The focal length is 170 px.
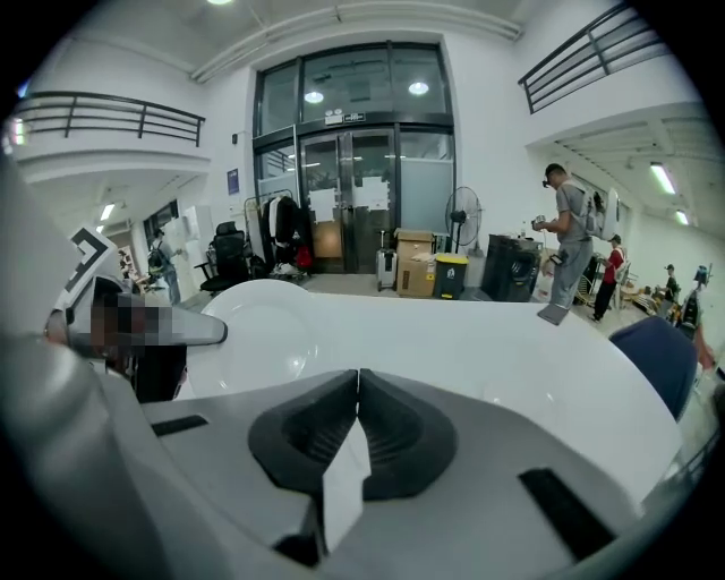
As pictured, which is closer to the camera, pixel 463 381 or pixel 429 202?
pixel 463 381

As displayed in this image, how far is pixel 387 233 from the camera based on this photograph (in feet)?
9.044

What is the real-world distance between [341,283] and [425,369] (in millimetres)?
2500

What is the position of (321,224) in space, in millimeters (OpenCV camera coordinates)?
(-724, -1103, 2873)

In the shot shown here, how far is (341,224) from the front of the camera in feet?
9.272

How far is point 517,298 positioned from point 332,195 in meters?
3.213

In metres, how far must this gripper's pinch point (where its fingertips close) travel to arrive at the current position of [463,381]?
0.250

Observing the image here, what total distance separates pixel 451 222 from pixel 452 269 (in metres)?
1.137

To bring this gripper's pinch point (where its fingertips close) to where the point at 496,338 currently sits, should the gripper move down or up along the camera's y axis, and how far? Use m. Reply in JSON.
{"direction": "down", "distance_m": 0.063}

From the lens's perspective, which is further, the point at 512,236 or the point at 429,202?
the point at 429,202

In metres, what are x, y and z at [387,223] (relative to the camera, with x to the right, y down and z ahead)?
(0.422, -1.053, 2.714)

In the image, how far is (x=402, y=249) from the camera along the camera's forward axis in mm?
2352

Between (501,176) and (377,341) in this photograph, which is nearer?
(377,341)

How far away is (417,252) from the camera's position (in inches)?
89.72

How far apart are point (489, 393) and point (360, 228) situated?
9.383 feet

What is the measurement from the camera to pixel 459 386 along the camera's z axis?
0.236 m

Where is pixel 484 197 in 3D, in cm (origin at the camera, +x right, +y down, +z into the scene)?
(178.9, -132.1, 203.7)

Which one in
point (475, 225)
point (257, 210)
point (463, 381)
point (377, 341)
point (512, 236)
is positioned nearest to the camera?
point (463, 381)

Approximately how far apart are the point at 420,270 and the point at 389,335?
185.2 centimetres

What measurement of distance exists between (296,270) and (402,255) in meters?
1.780

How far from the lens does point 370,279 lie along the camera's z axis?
9.344 feet

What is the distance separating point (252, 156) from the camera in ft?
7.906

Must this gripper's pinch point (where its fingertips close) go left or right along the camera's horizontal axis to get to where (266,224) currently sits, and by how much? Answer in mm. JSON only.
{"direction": "left", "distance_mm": 1489}

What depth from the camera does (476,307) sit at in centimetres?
44.9

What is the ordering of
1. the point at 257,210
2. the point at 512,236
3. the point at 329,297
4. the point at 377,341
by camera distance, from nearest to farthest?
the point at 377,341 < the point at 329,297 < the point at 512,236 < the point at 257,210

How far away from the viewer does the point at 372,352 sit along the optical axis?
1.064 feet

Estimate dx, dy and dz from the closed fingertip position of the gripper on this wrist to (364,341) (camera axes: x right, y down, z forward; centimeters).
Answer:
(1.1, 6.2, 24.9)
